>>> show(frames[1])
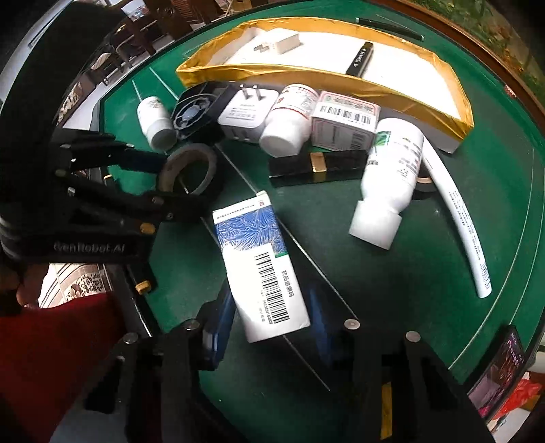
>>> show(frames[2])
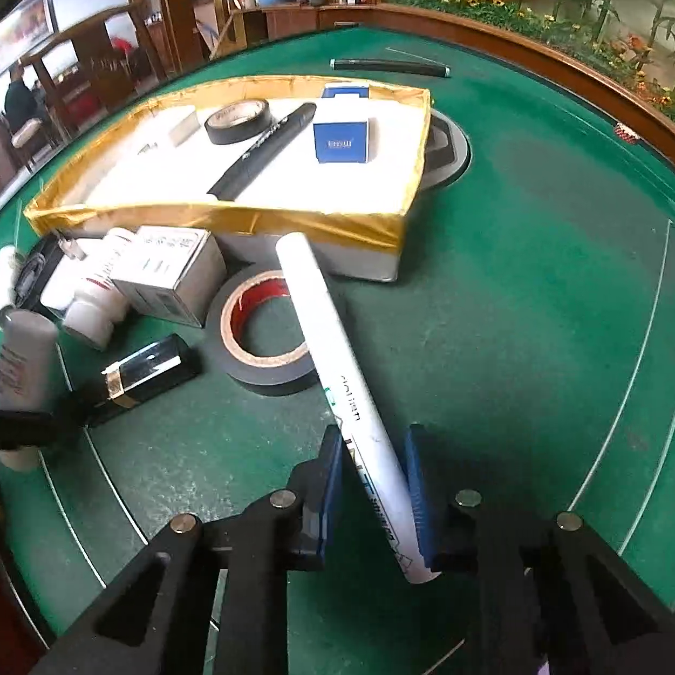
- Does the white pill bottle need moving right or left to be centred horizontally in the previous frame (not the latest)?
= left
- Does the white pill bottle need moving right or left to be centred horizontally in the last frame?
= right
